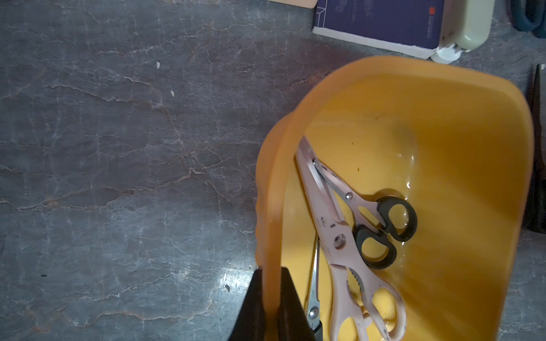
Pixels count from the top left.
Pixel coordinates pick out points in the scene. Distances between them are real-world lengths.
- Euclidean distance the spot at (142, 224) to the spot at (131, 247): 2 cm.
- the spot at (131, 247) distance from lens: 18 cm.
- the spot at (142, 224) depth estimate: 18 cm.
- the spot at (93, 239) observed depth: 17 cm.
- line length the spot at (157, 131) to the spot at (84, 187): 8 cm.
- camera range to the spot at (223, 213): 19 cm.
